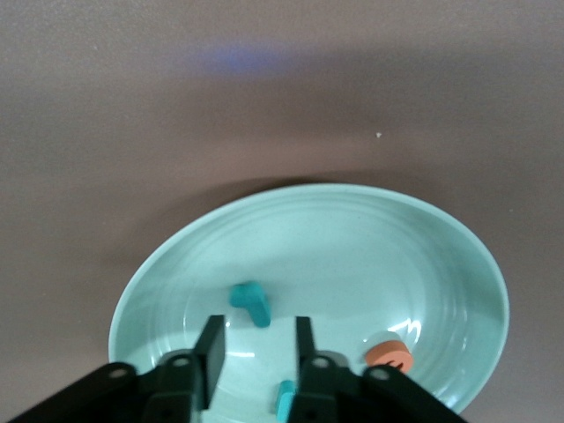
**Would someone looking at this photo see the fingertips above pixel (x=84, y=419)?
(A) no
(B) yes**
B

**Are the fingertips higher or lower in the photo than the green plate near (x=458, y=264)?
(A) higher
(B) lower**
B

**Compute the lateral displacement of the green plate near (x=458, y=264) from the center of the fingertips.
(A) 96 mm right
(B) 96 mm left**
A

